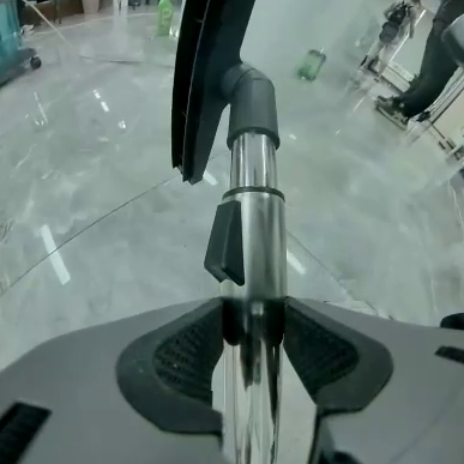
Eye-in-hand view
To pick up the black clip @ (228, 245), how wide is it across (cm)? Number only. 1.9
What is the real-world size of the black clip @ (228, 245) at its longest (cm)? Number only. 4.4
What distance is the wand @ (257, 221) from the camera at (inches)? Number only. 4.0
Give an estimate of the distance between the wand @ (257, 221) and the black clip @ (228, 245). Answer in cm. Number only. 2.1
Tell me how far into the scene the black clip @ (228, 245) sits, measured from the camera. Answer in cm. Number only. 9.8
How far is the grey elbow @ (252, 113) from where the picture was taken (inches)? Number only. 4.4
